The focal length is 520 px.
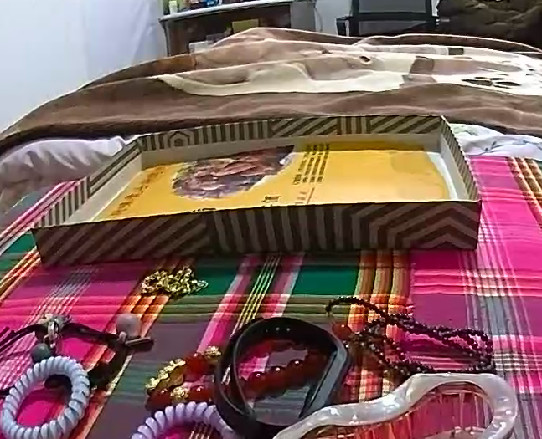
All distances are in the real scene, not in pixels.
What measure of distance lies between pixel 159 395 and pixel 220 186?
0.863ft

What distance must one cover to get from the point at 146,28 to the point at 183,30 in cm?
27.8

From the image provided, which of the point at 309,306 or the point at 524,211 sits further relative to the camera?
the point at 524,211

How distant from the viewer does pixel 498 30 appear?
2197mm

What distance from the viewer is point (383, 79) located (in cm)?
113.1

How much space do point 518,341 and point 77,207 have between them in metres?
0.368

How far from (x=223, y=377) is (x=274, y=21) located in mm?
2741

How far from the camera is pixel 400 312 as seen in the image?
26.4cm

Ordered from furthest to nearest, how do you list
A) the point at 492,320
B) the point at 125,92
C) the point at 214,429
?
the point at 125,92 > the point at 492,320 > the point at 214,429

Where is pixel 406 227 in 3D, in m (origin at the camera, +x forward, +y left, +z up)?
(0.318, -0.085, -0.003)

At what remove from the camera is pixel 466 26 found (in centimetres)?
231.4

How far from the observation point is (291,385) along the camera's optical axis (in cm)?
22.6

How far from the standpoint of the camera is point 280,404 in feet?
0.707

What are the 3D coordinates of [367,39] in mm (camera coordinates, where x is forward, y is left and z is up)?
(1962, -349, 737)

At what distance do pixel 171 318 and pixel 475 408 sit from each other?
0.185 metres

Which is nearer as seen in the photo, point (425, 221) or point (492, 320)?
point (492, 320)

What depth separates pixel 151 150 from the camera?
1.876 feet

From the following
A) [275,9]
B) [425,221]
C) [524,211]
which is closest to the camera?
[425,221]

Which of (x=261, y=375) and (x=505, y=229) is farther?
(x=505, y=229)

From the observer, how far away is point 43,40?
184.5cm

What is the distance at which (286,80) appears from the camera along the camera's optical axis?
3.767 feet

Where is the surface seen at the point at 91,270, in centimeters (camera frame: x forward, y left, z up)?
(36.6, 13.3, -3.1)

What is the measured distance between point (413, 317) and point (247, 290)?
101 mm
